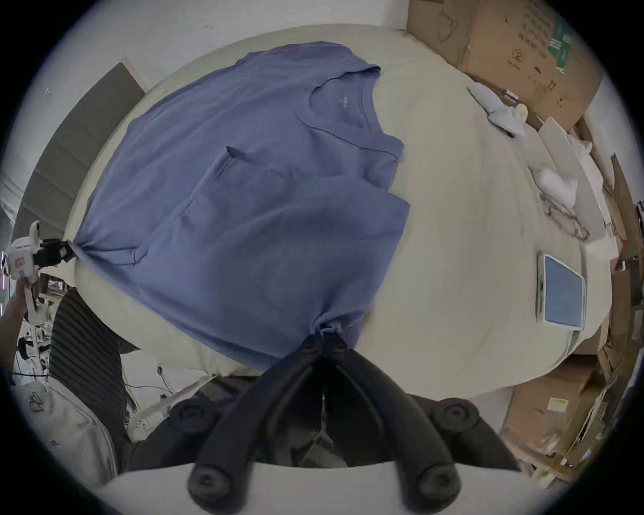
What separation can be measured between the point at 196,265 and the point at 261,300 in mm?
65

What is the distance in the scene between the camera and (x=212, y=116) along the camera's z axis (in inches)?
6.61

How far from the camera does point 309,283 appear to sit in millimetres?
130

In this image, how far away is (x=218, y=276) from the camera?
13.4cm

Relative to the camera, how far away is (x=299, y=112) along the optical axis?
0.522ft

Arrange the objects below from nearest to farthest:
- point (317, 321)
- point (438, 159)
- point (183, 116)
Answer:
point (317, 321) → point (438, 159) → point (183, 116)

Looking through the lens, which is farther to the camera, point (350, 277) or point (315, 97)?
point (315, 97)

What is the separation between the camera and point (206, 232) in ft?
0.460

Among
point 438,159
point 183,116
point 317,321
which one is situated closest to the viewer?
point 317,321

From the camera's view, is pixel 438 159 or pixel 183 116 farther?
pixel 183 116

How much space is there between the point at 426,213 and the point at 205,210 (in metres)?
0.184

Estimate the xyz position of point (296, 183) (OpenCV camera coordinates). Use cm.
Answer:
(-2.0, -5.8, 14.1)

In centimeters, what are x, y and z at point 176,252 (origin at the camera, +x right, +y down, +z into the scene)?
(-13.1, -0.4, 14.0)

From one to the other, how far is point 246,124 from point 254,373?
0.790 ft

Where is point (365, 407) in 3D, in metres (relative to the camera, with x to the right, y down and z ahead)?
(0.016, 0.055, 0.055)

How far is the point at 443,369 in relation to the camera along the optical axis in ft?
0.356

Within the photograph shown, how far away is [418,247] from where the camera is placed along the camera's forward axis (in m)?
0.129

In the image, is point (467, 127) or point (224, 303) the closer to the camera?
point (224, 303)

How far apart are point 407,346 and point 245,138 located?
23.2cm

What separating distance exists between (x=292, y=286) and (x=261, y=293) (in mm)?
24

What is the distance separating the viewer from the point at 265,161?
14.8 centimetres

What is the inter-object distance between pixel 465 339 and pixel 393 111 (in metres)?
0.236

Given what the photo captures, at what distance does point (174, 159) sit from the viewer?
0.159 metres
